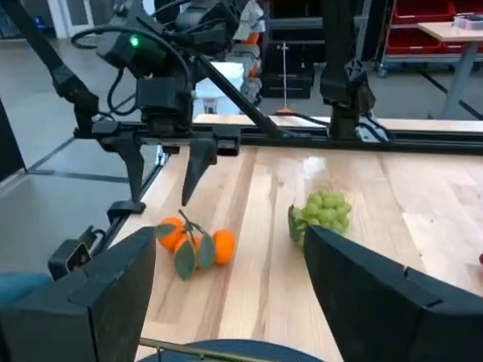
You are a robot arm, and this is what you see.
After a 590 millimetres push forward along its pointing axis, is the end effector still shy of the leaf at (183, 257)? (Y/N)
N
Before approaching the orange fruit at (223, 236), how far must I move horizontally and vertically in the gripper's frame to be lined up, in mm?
22 millimetres right, 156 millimetres down
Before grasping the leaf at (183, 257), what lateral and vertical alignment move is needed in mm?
29 millimetres left, 174 millimetres down
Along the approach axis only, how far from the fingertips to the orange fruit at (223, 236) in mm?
about 271 millimetres
